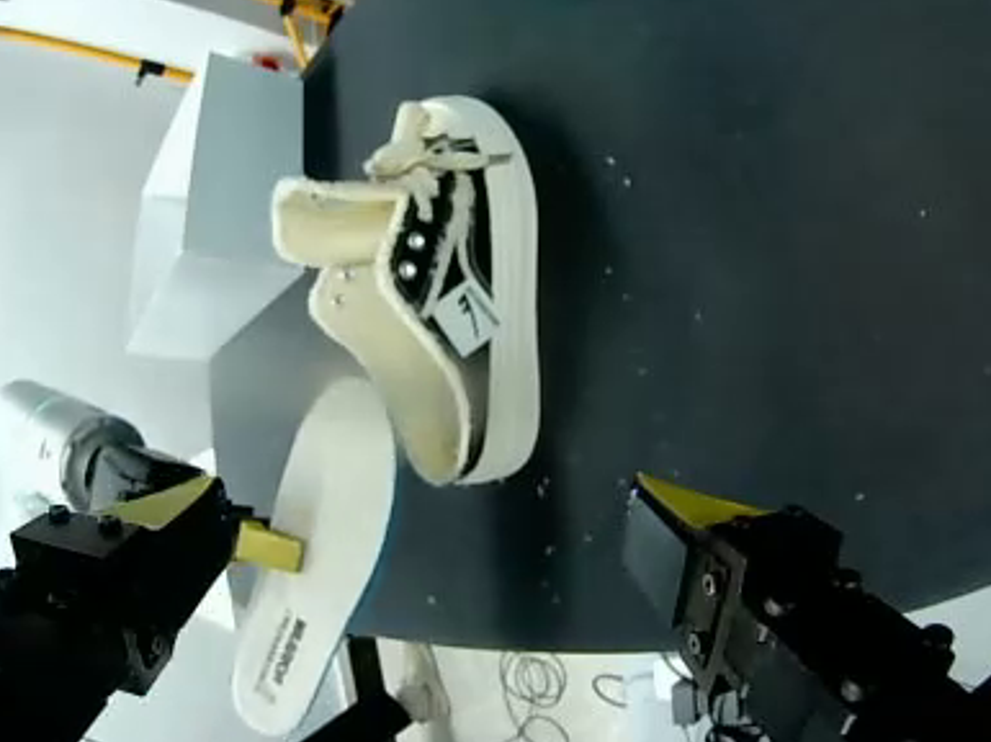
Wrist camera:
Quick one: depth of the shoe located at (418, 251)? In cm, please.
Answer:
29.4
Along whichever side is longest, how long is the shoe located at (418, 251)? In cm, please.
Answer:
19.8
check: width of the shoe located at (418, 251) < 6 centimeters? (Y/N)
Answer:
N
